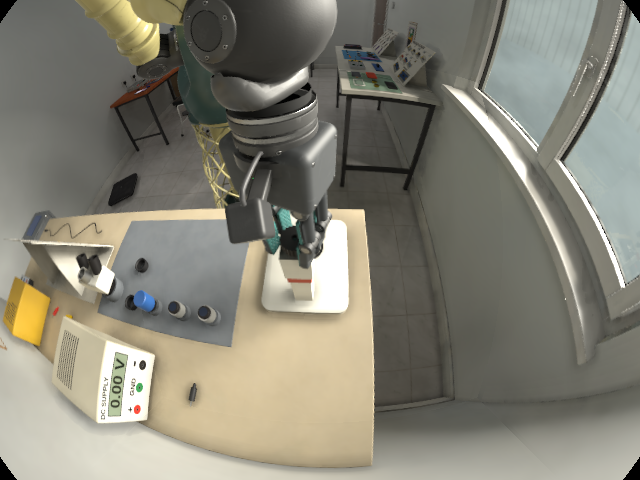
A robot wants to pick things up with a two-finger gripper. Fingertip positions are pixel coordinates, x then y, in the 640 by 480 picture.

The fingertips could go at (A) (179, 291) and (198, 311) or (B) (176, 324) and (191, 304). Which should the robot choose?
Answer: B

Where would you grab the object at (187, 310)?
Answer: [[176, 322], [186, 301]]

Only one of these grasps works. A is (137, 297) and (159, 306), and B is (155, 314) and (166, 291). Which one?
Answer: A

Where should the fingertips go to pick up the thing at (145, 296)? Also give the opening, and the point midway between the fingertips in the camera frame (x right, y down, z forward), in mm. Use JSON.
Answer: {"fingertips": [[143, 314], [153, 292]], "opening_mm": 58, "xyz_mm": [-378, 140, 402]}

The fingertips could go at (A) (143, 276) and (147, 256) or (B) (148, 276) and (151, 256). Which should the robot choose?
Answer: A

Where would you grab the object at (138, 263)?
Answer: [[141, 278], [145, 255]]

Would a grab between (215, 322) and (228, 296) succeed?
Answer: No

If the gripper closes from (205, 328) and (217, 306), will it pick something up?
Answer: Yes

